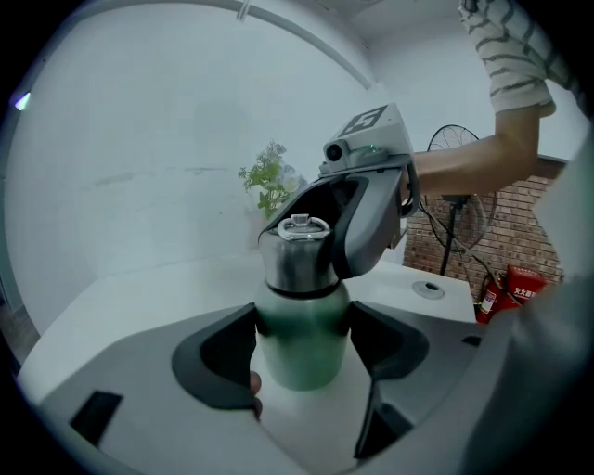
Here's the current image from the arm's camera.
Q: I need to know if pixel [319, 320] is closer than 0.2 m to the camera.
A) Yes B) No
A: A)
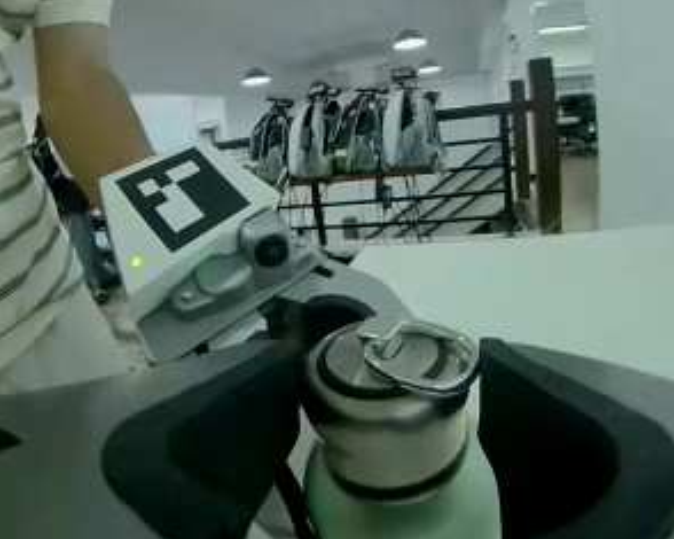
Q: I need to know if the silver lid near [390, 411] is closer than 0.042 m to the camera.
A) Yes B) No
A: B)
